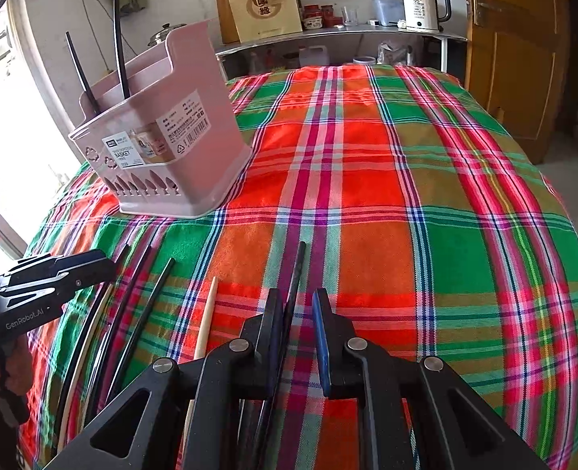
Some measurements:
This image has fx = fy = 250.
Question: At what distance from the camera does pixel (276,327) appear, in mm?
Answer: 91 millimeters.

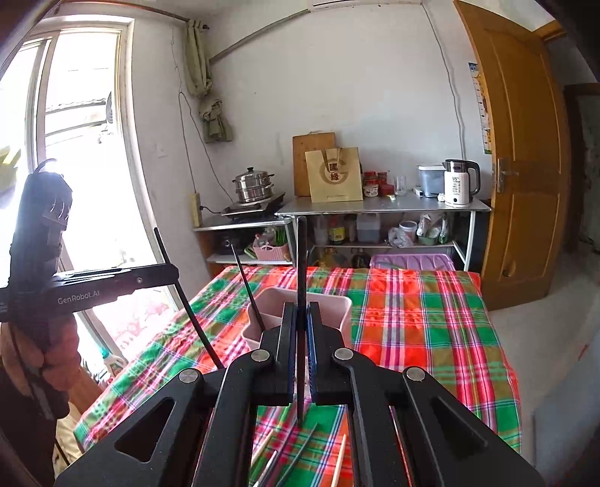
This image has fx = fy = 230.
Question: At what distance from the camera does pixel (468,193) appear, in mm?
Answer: 904 millimeters.

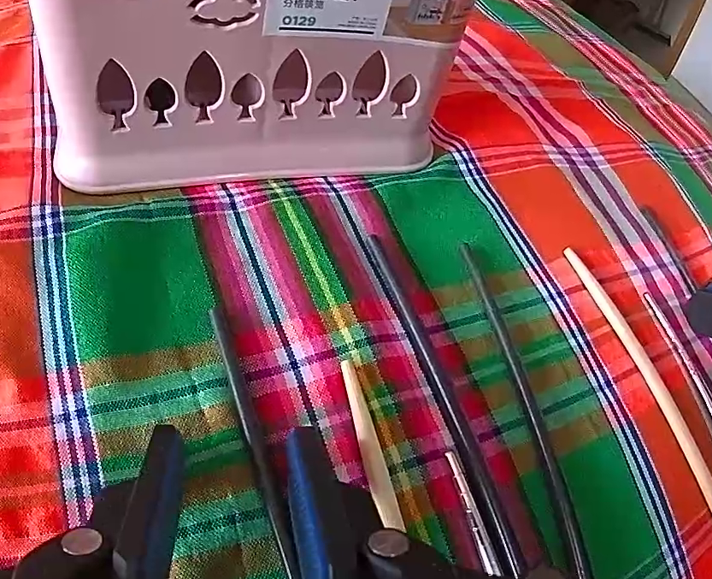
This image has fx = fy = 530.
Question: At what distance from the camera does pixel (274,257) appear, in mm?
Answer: 159 millimeters.

